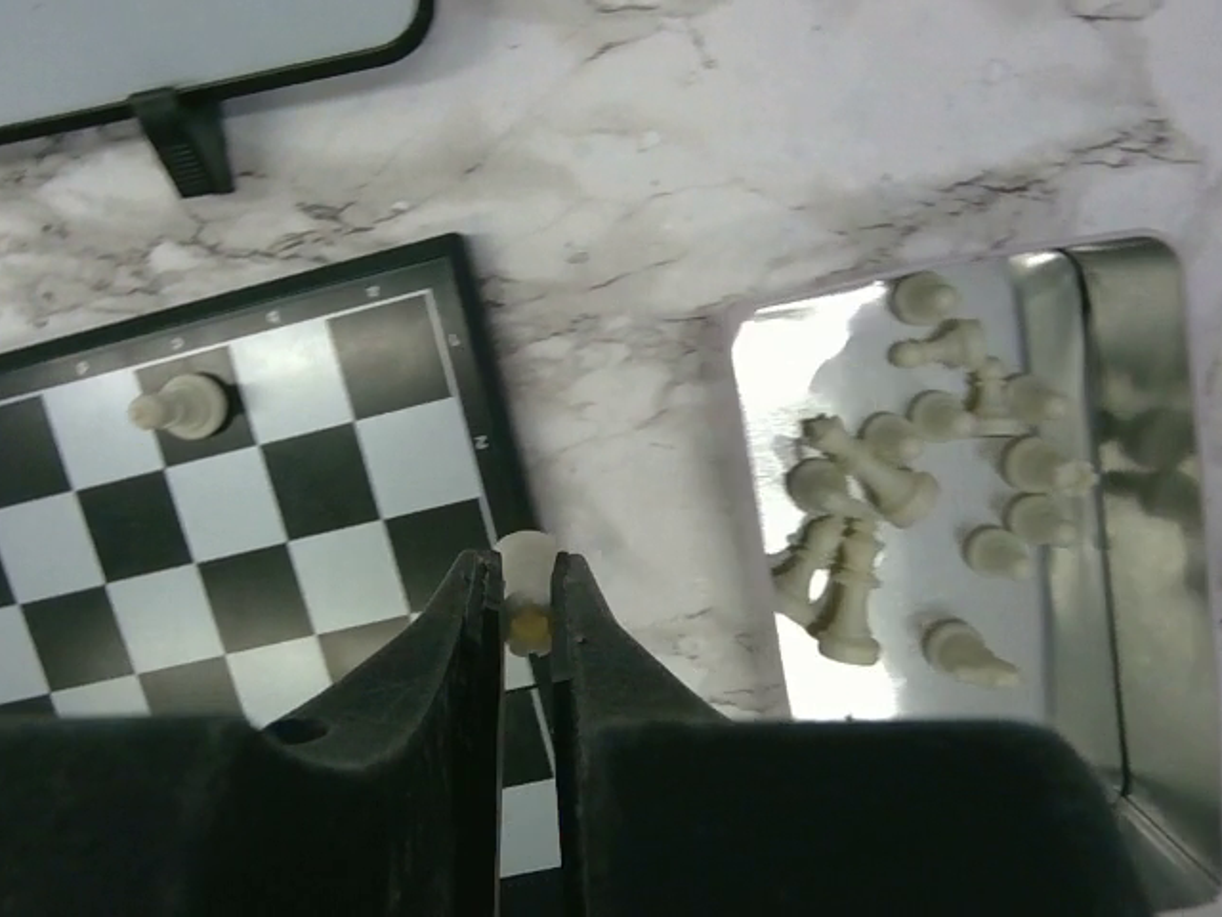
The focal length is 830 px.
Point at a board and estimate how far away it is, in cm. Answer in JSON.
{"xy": [23, 558], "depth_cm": 26.7}
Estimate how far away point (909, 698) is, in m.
0.274
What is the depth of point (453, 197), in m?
0.257
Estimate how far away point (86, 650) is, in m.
0.271
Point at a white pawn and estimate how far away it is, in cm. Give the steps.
Pixel: (902, 488)
Edges: (804, 433), (928, 509)
Span in pixels = sqrt((928 - 804)**2 + (509 - 433)**2) = 145 px
Actual span ~ 4.2 cm
Distance from the camera = focal length * actual span / span in pixels = 830 * 4.2 / 145 = 24.0 cm
